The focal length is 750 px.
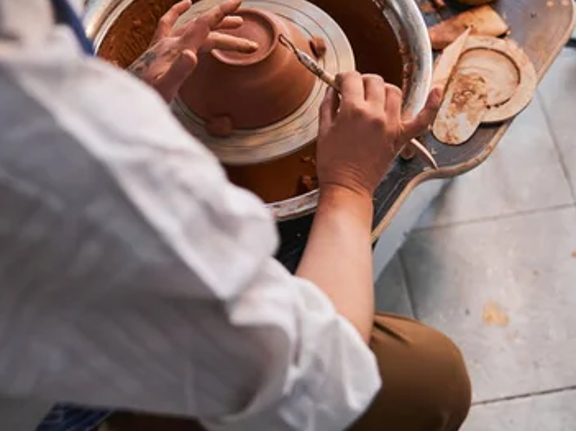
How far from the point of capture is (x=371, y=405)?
892 mm

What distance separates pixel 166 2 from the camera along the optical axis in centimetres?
133

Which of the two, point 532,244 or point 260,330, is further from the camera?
point 532,244

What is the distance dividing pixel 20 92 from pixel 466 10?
1020mm

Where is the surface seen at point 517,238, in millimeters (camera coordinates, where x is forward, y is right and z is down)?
(1773, 541, 55)

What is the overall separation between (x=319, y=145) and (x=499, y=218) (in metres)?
0.91

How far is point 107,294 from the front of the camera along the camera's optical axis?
0.56 meters

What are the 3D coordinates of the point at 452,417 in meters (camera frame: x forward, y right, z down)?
(0.96, 0.21, 0.26)

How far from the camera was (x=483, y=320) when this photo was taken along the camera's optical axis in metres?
1.68

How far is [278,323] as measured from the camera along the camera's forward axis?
620 millimetres

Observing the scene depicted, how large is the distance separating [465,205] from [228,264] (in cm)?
133

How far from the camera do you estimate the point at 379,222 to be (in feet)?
3.63

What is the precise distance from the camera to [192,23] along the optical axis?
1.10 m

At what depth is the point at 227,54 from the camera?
1.15 m

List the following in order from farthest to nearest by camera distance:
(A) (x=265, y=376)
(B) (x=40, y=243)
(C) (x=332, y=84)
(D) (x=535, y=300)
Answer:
(D) (x=535, y=300)
(C) (x=332, y=84)
(A) (x=265, y=376)
(B) (x=40, y=243)

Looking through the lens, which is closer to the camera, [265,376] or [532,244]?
[265,376]

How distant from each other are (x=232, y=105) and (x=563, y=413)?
0.98m

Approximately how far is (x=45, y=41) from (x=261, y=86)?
653mm

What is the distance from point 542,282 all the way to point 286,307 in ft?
4.05

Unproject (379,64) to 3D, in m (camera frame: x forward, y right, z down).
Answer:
(1.33, 0.16, -0.27)

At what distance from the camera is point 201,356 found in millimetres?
613

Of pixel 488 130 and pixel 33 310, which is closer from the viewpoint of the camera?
pixel 33 310

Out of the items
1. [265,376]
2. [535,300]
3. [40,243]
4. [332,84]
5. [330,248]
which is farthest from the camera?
[535,300]
